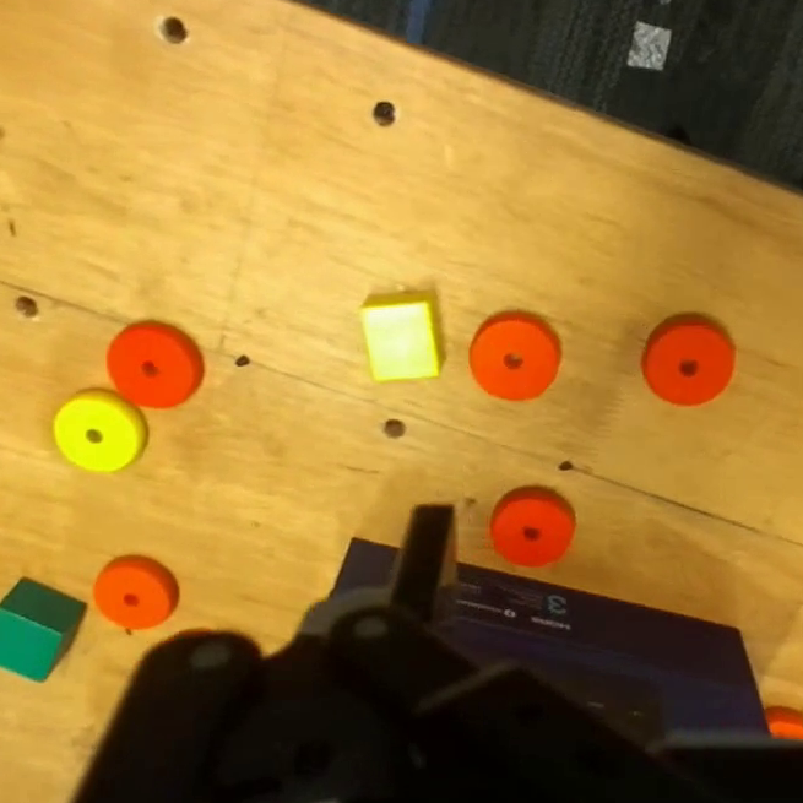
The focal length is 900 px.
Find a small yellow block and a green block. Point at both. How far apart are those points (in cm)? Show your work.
Small yellow block: at (401, 337), depth: about 35.6 cm
Green block: at (33, 630), depth: about 41.5 cm
Gap across the image: about 22.0 cm
Depth gap = 41.5 - 35.6 = 5.9 cm
Total distance = sqrt(gap across the image^2 + depth gap^2) = sqrt(22.0^2 + 5.9^2) = 22.8 cm
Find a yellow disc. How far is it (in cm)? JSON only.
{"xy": [99, 432], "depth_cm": 38.6}
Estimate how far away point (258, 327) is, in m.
0.37
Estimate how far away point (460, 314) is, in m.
0.37
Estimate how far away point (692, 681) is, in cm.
39.0
